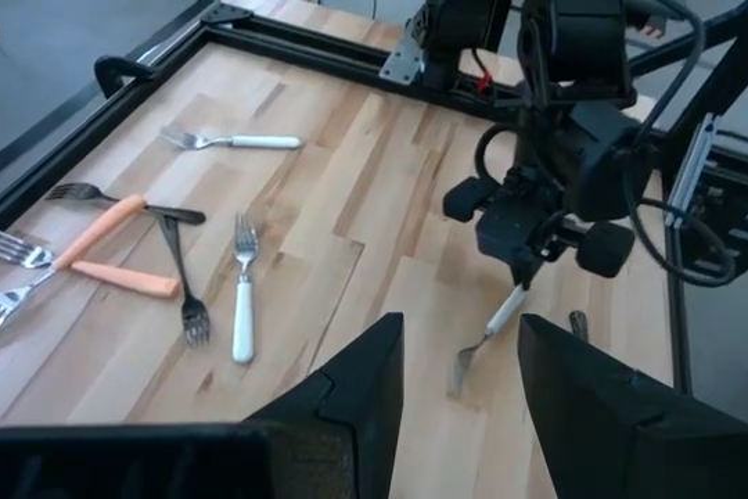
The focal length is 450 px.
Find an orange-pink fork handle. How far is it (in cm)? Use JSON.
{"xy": [151, 284], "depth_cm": 44.5}
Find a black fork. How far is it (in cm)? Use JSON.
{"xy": [78, 191], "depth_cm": 49.8}
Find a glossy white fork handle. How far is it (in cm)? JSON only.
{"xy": [238, 140], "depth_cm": 57.9}
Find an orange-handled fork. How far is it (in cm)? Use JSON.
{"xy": [4, 304], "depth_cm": 42.1}
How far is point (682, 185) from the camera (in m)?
0.599
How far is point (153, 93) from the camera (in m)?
0.614
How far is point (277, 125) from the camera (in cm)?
61.1
